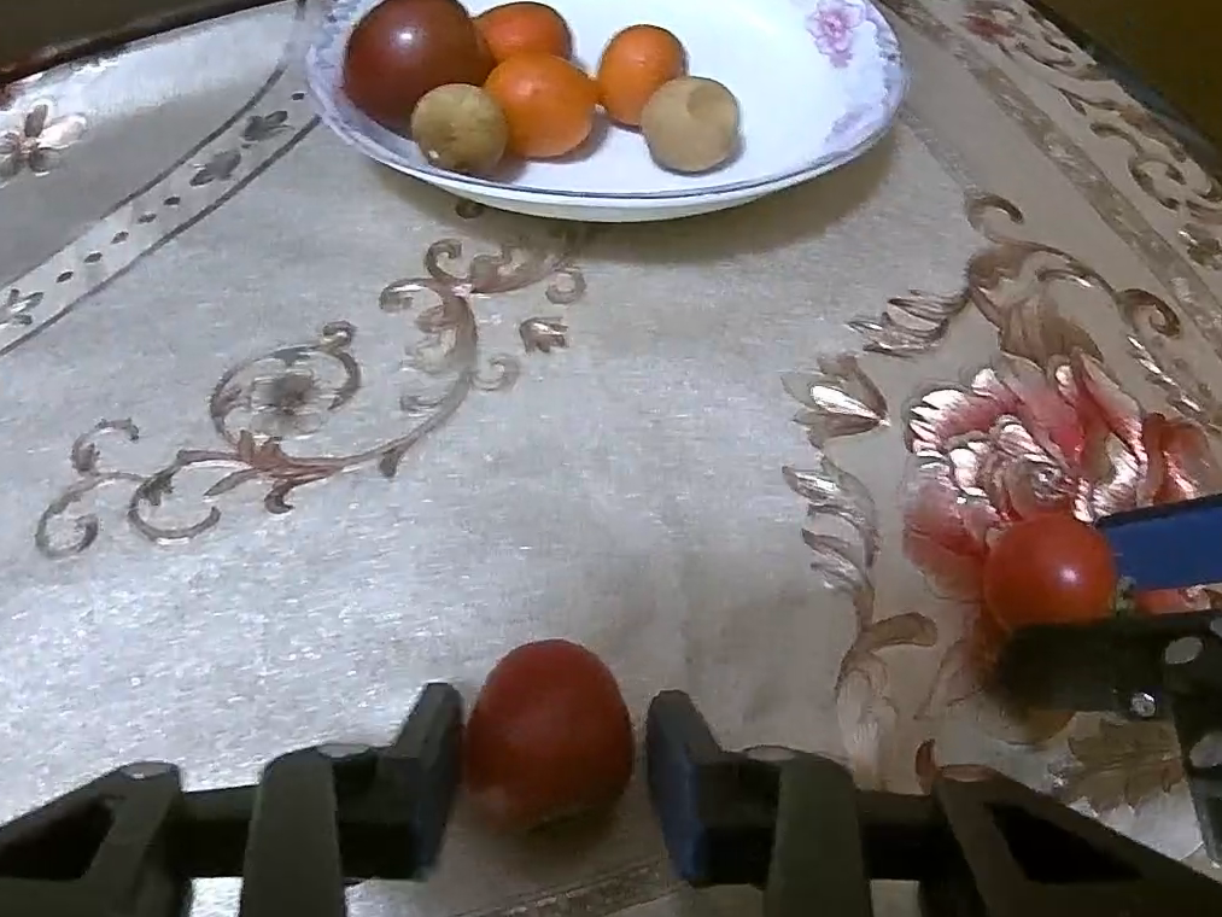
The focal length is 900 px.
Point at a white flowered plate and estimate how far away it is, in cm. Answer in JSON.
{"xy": [808, 57], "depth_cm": 26.3}
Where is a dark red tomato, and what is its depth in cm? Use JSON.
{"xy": [547, 731], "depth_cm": 13.6}
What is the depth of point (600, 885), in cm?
15.0
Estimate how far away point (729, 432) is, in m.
0.203
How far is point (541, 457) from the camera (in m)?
0.200
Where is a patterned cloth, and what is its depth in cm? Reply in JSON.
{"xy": [111, 421], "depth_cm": 20.7}
